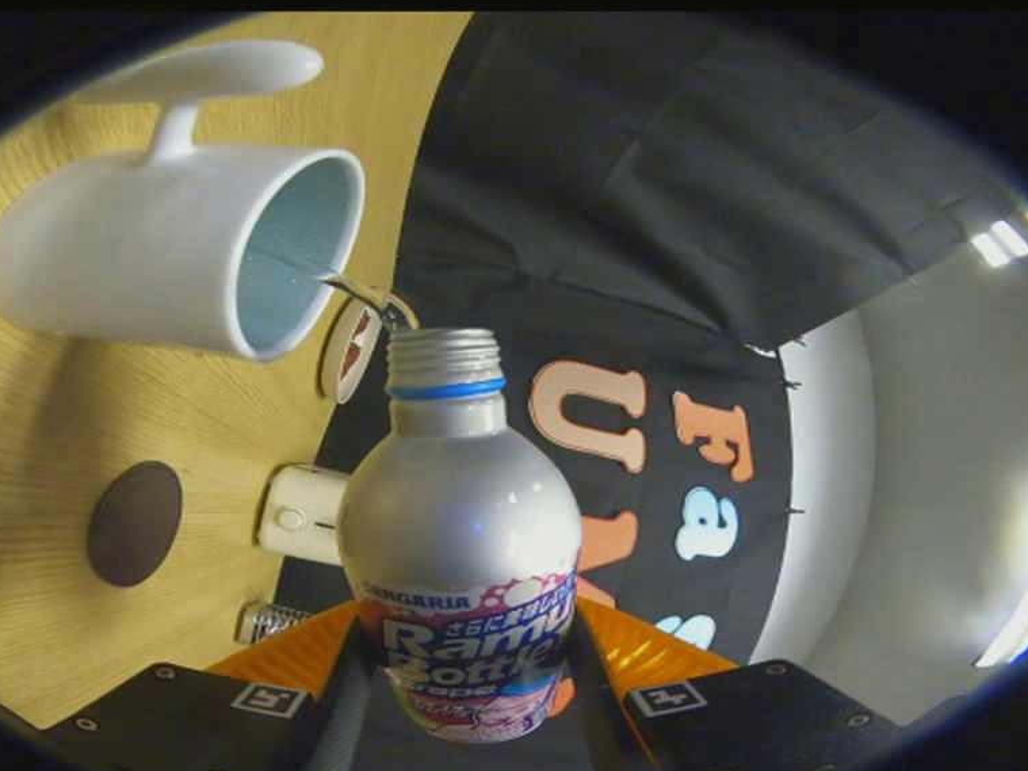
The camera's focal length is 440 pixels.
The real-world width of the silver aluminium bottle at pixel [455, 512] is close to 0.06 m.
The z-distance from the camera to the silver aluminium bottle at pixel [455, 512] is 0.09 m.
